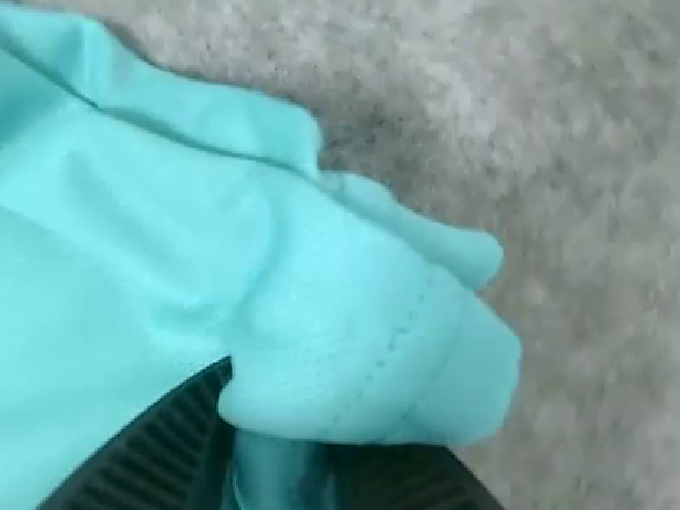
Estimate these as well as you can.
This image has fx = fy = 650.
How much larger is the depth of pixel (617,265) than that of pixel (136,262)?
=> About 0.041 m
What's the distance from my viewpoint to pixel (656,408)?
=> About 0.173 m
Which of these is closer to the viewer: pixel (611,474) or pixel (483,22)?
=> Pixel (483,22)
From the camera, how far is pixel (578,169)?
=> About 0.156 m
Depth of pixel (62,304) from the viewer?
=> About 0.126 m
